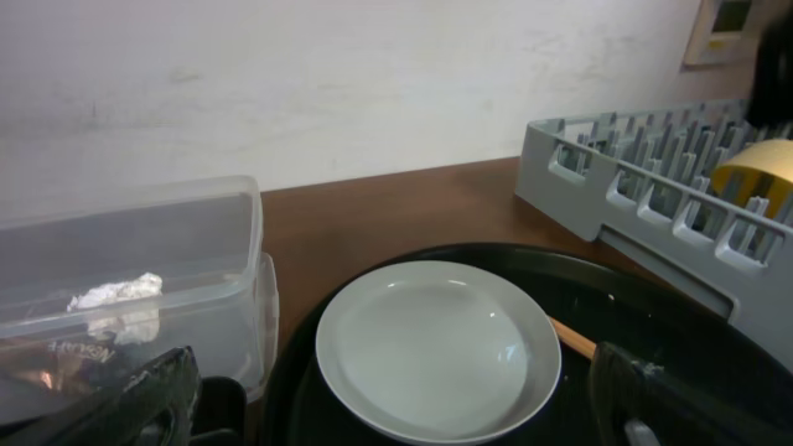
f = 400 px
Operator: Does the white tissue seen at (136, 326) appear on the right-hand side relative to the gripper?
A: Yes
B: No
Robot: B
Operator: How far must the end effector move forward until its tips are level with the white tissue seen at (136, 326)?
A: 34 millimeters
B: 107 millimeters
C: 60 millimeters
Robot: B
